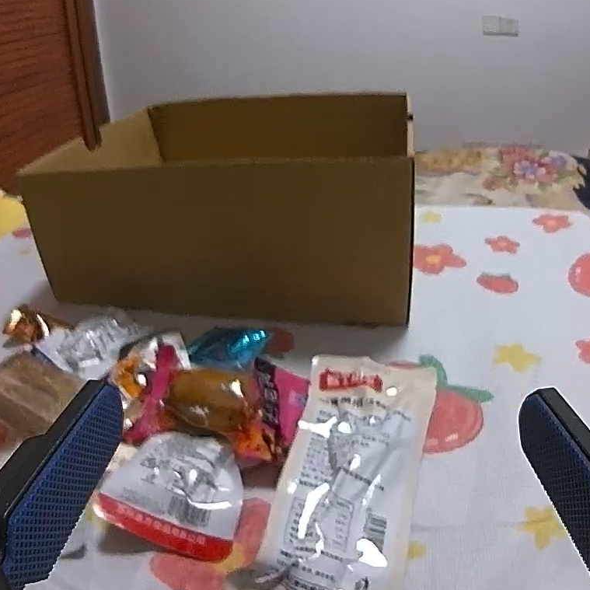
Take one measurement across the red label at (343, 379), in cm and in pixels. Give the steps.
Physical span ≈ 3.7 cm
Opposite edges: (319, 379), (381, 381)
Span in the image = sqrt((381 - 319)^2 + (381 - 379)^2) = 62 px
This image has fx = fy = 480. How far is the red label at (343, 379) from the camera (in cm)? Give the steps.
Depth = focal length * physical span / span in the image = 480 * 3.7 / 62 = 28.6 cm
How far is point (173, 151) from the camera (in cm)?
53.7
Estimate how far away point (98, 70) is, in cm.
209.2
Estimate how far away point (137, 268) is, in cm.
34.0
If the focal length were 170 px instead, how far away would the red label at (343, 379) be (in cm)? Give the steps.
Depth = focal length * physical span / span in the image = 170 * 3.7 / 62 = 10.1 cm
